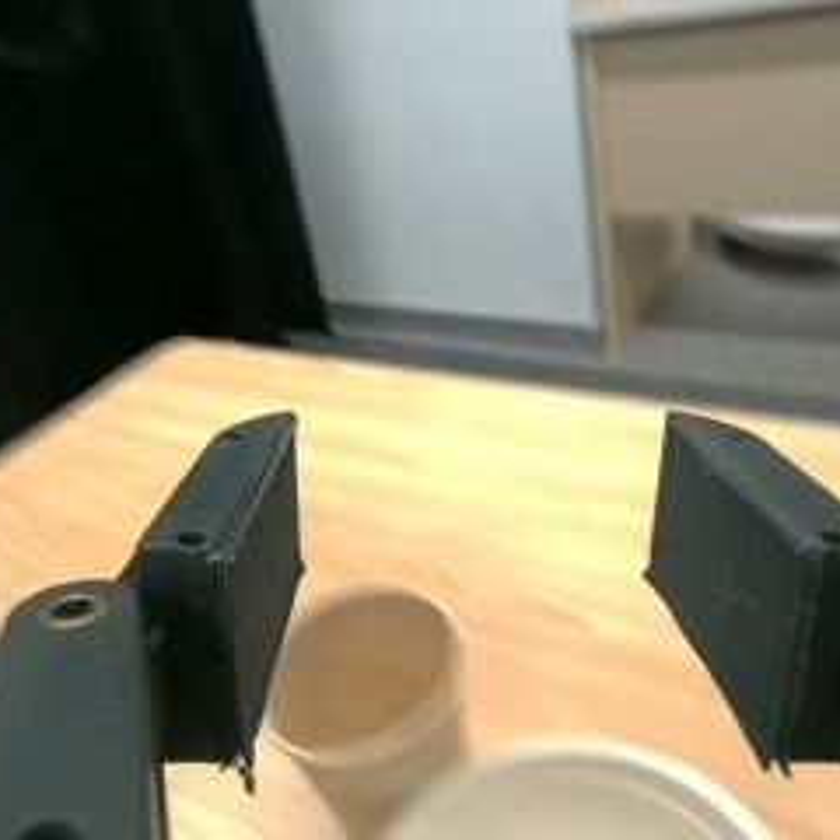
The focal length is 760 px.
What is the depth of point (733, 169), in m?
1.384
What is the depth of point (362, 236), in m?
1.916
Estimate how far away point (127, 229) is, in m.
1.648
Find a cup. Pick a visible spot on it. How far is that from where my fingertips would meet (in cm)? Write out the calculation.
Where the fingertips would meet: pixel (475, 463), depth ~ 11.2 cm
Cup: pixel (372, 666), depth ~ 30.4 cm
Ahead = object depth - fingertip depth = 30.4 - 11.2 = 19.2 cm
Right of the fingertips ~ -2.6 cm
Down from the fingertips ~ 9.2 cm
Total distance = sqrt(ahead**2 + right**2 + down**2) = sqrt(19.2**2 + (-2.6)**2 + 9.2**2) = 21.4 cm
